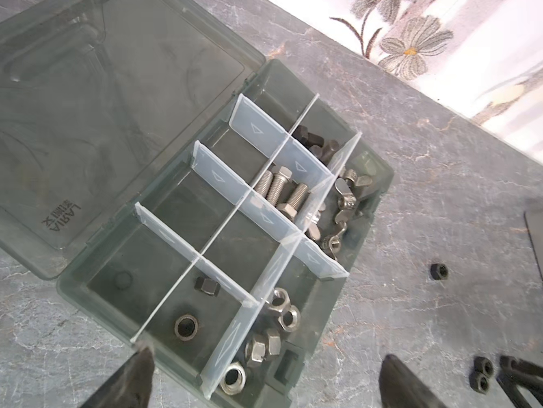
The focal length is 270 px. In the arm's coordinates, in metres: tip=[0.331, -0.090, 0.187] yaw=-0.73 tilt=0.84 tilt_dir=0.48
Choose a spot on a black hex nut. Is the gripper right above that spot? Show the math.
Black hex nut: pixel (206, 285)
Going straight down, the gripper lands at: (192, 327)
Gap right in the image ~ 0.008 m
Gap up in the image ~ 0.034 m
Image right, in the arm's axes = (cos(yaw), sin(yaw)) = (cos(-0.73), sin(-0.73)) = (0.745, -0.667)
Image up, in the arm's axes = (-sin(yaw), cos(yaw)) = (0.667, 0.745)
Move = gap right * image right + gap up * image up = 0.008 * (0.745, -0.667) + 0.034 * (0.667, 0.745) = (0.029, 0.020) m
New position = tip + move = (0.331, -0.090) + (0.029, 0.020) = (0.360, -0.070) m
Distance to move = sqrt(0.029**2 + 0.020**2) = 0.035 m
Lined up (within 0.02 m)? 0.035 >= 0.02, so no
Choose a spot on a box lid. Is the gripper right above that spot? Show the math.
Box lid: pixel (47, 115)
Going straight down, the gripper lands at: (192, 327)
Gap right in the image ~ -0.146 m
Gap up in the image ~ 0.179 m
Image right, in the arm's axes = (cos(yaw), sin(yaw)) = (cos(-0.73), sin(-0.73)) = (0.745, -0.667)
Image up, in the arm's axes = (-sin(yaw), cos(yaw)) = (0.667, 0.745)
Move = gap right * image right + gap up * image up = -0.146 * (0.745, -0.667) + 0.179 * (0.667, 0.745) = (0.011, 0.231) m
New position = tip + move = (0.331, -0.090) + (0.011, 0.231) = (0.342, 0.141) m
Distance to move = sqrt(0.011**2 + 0.231**2) = 0.231 m
Lined up (within 0.02 m)? 0.231 >= 0.02, so no
